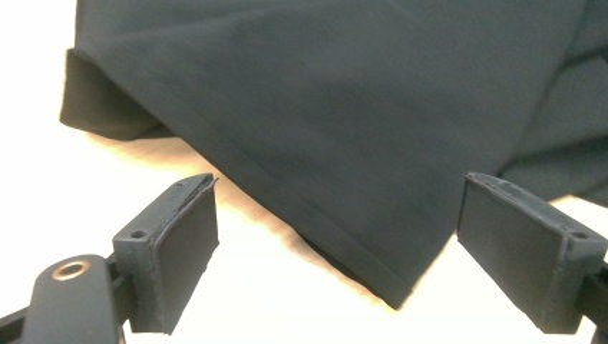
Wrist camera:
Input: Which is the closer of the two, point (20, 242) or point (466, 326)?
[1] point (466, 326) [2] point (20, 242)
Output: 1
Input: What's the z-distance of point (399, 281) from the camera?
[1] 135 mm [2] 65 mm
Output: 1
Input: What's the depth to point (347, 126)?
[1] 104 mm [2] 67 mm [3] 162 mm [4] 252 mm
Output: 3
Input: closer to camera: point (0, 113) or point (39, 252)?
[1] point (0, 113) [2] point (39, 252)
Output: 2
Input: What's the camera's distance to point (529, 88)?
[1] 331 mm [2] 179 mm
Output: 2
